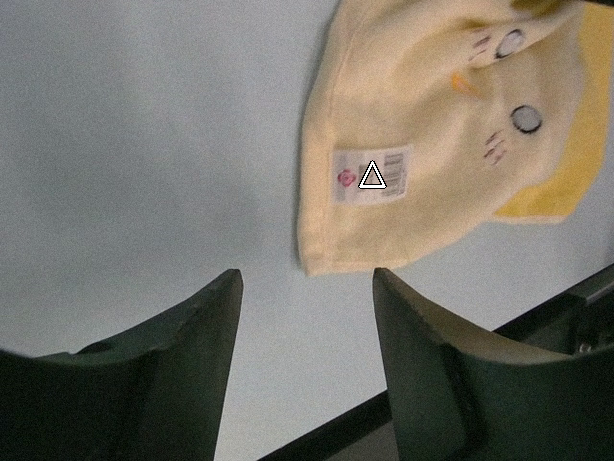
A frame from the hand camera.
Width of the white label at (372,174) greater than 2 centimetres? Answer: yes
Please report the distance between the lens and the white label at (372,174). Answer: 20 centimetres
